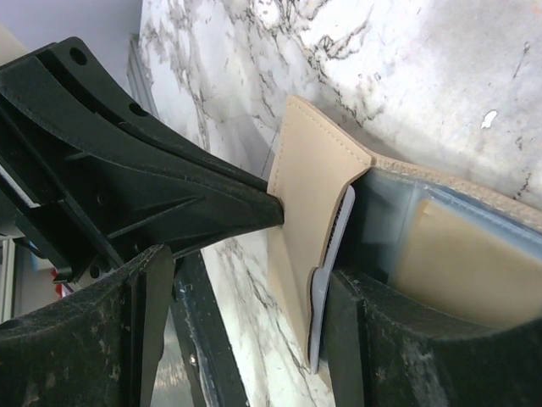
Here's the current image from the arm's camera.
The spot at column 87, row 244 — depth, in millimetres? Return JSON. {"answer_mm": 170}
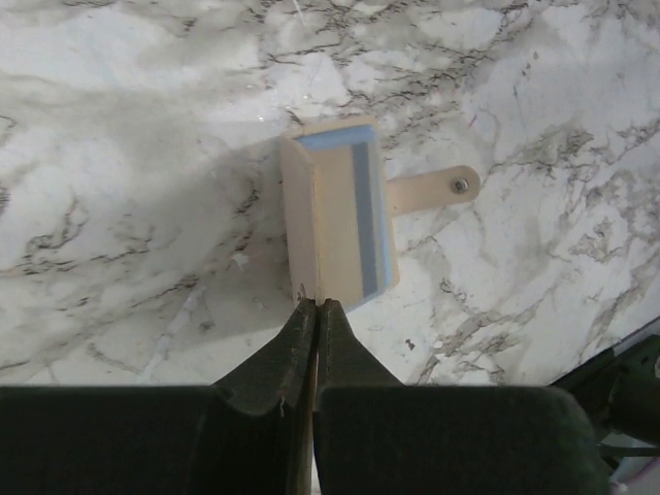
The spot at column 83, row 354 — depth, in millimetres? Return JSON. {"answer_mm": 196}
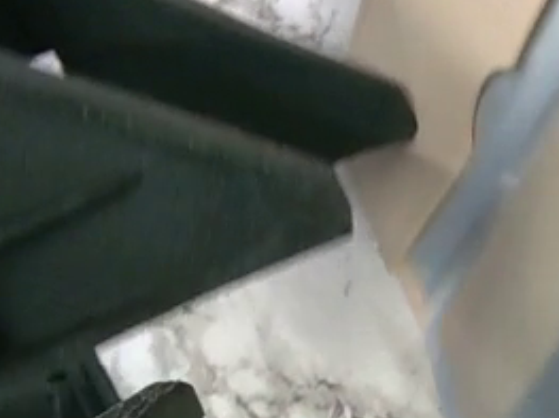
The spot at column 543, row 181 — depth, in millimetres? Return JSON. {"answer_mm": 170}
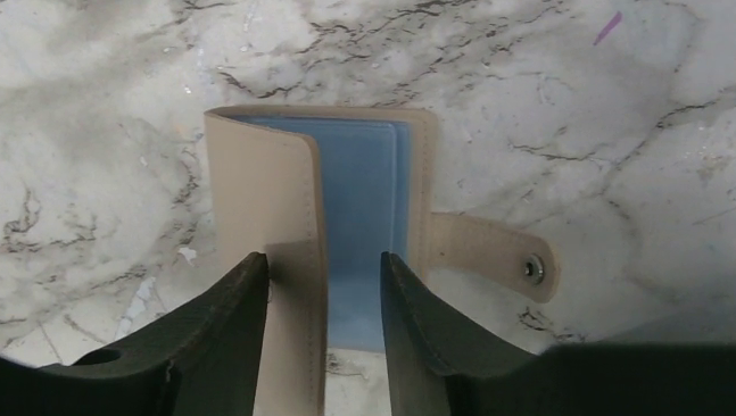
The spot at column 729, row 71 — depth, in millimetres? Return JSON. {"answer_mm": 167}
